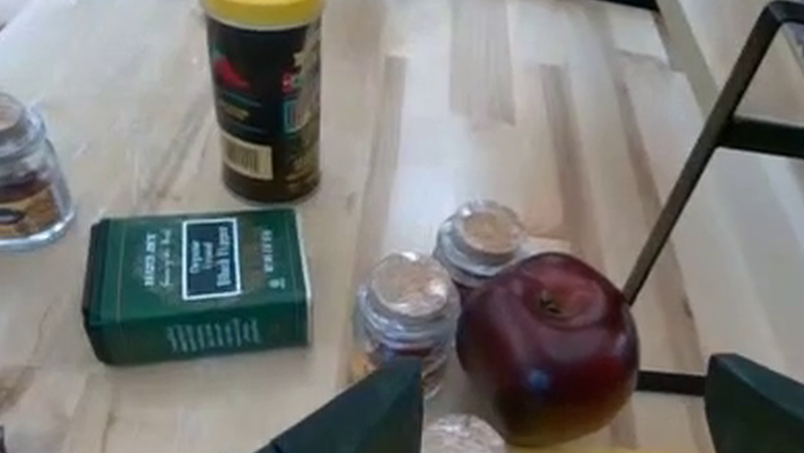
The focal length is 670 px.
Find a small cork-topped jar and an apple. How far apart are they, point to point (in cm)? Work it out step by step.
Small cork-topped jar: pixel (406, 319), depth: about 24.0 cm
Apple: pixel (548, 331), depth: about 23.2 cm
Gap across the image: about 5.1 cm
Depth gap = 24.0 - 23.2 = 0.8 cm
Distance = sqrt(gap across the image^2 + depth gap^2) = sqrt(5.1^2 + 0.8^2) = 5.2 cm
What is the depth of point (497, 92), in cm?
44.8
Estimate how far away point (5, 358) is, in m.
0.256
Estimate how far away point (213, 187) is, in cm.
33.8
